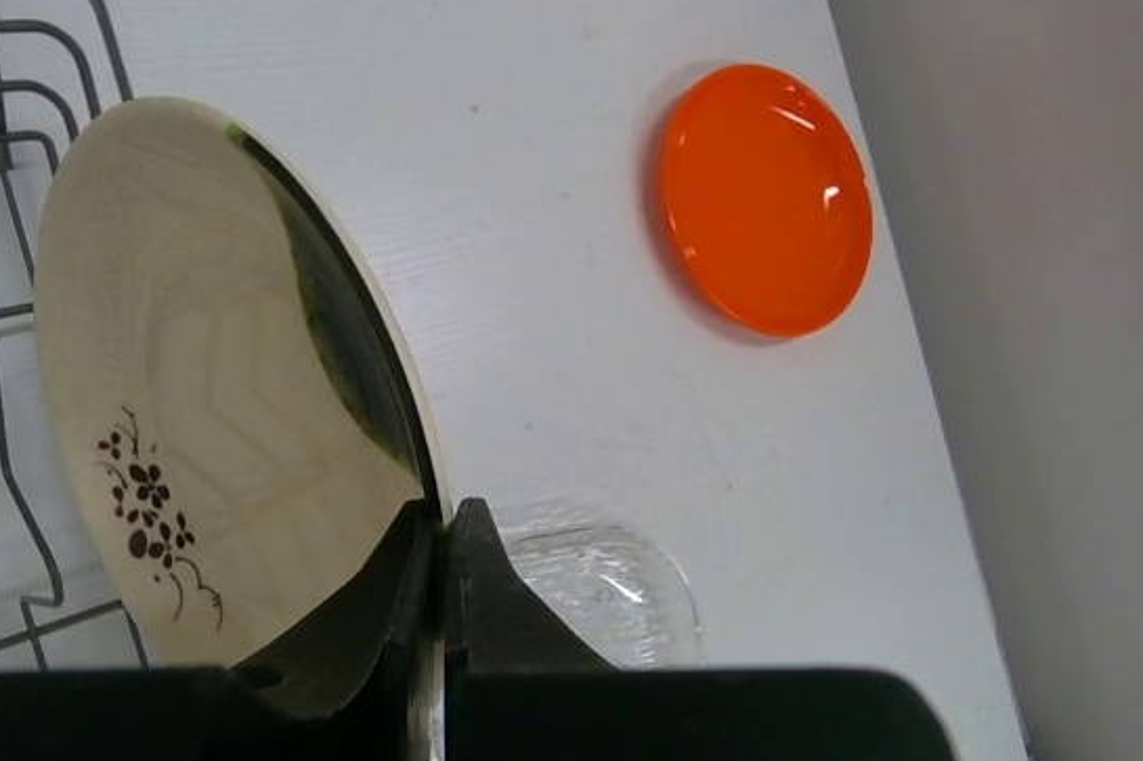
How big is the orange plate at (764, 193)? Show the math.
True span ≈ 15.2 cm
Edges: (733, 65), (800, 333)
Apparent span = sqrt((800 - 733)^2 + (333 - 65)^2) = 276 px
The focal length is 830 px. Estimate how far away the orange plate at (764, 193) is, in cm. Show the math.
Distance from the camera = focal length * true span / apparent span = 830 * 15.2 / 276 = 45.7 cm
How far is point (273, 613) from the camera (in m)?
0.21
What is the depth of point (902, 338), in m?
0.51
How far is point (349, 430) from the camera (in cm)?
17.1
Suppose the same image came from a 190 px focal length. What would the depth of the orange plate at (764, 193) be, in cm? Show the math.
Distance from the camera = focal length * true span / apparent span = 190 * 15.2 / 276 = 10.5 cm
